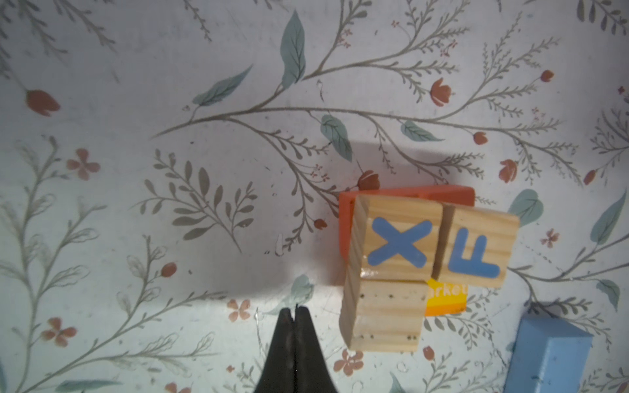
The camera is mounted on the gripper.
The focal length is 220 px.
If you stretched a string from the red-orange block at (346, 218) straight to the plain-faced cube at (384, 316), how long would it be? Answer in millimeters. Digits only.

39

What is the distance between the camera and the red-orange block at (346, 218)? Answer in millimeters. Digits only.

100

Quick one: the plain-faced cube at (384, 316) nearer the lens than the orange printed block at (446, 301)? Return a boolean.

true

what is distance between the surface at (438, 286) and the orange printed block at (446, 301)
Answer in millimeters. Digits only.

9

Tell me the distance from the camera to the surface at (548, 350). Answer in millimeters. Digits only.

120

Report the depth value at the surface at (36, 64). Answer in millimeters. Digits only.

88

